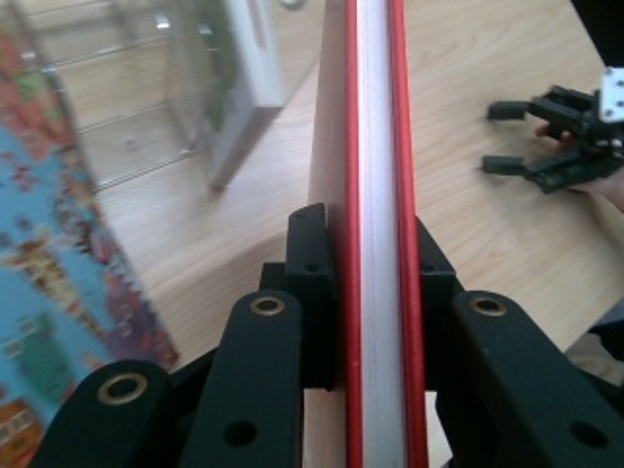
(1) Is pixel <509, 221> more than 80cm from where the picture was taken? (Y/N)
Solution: N.
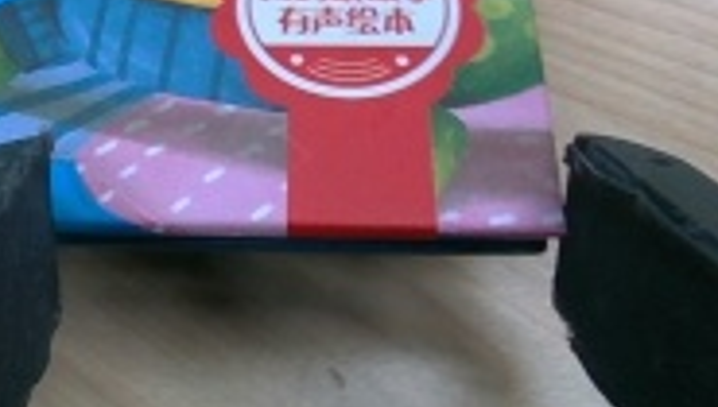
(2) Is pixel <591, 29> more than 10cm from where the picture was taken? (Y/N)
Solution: Y.
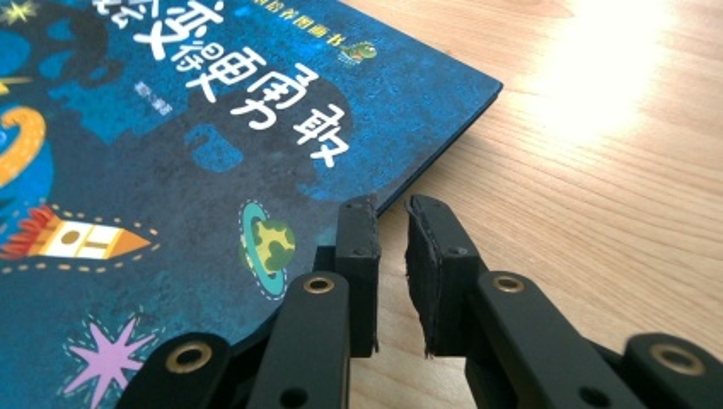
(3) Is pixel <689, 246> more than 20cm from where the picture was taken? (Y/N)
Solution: N.
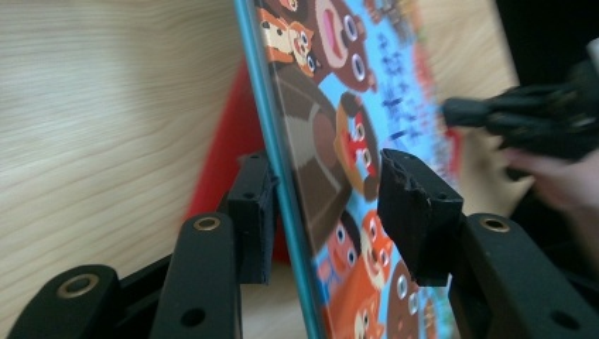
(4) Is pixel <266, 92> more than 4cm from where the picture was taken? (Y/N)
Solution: Y.
